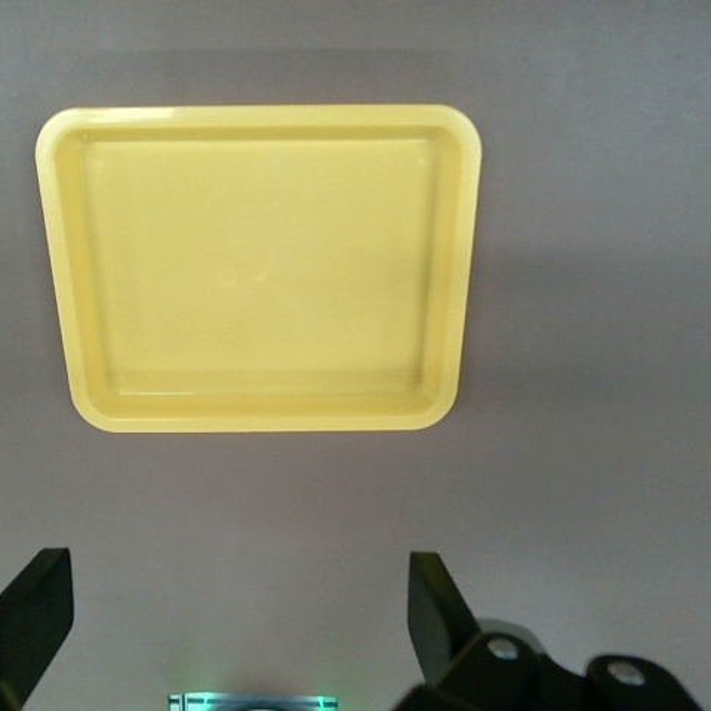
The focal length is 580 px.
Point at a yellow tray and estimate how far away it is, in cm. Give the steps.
Position in the image: (259, 422)
Opposite edges: (52, 271), (470, 266)
Size in pixels = sqrt((470 - 52)**2 + (271 - 266)**2) = 418 px
Actual size ~ 33.2 cm
Depth = focal length * actual size / size in pixels = 580 * 33.2 / 418 = 46.1 cm
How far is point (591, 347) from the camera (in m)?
0.504
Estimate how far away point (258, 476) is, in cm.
55.1
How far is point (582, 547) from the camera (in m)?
0.579
